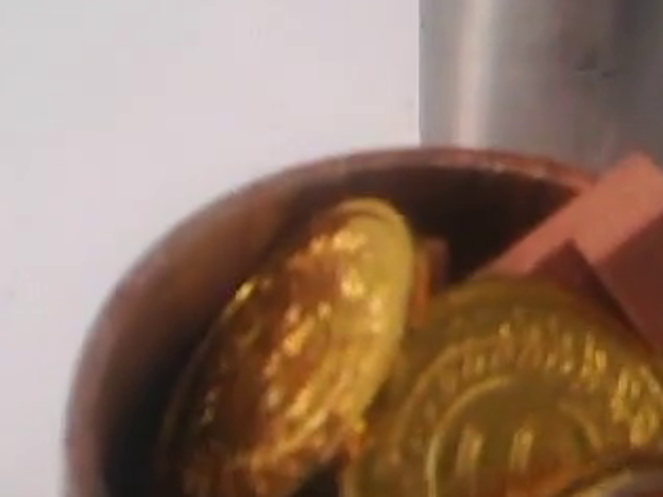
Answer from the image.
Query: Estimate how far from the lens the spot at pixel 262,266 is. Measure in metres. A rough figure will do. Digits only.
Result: 0.10
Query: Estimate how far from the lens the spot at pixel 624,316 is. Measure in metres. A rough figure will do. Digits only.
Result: 0.09
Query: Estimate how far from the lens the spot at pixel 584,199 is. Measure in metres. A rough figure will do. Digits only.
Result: 0.10
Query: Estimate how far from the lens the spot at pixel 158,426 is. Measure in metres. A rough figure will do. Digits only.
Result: 0.09
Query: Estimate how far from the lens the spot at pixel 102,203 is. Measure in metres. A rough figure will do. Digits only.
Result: 0.23
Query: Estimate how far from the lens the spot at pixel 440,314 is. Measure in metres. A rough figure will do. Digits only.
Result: 0.09
